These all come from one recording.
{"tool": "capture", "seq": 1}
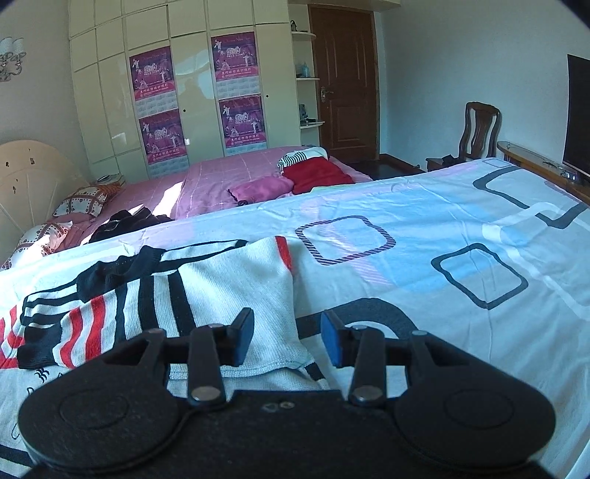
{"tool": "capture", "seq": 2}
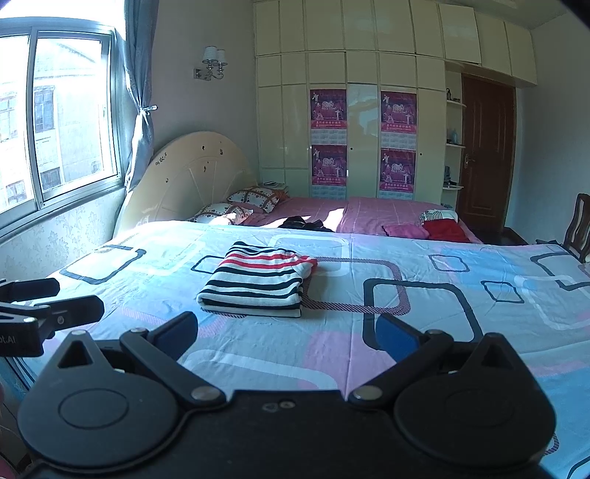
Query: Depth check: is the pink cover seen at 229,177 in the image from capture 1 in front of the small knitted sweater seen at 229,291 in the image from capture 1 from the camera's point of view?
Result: no
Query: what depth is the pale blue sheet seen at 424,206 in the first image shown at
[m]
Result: 0.4m
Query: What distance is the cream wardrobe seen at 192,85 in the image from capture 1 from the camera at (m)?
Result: 2.0m
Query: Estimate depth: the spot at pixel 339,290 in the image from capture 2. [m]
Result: 0.6m
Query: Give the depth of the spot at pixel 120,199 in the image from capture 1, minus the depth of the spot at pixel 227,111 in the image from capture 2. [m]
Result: -0.6m
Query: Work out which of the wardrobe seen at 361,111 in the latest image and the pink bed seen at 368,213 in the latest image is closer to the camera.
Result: the pink bed
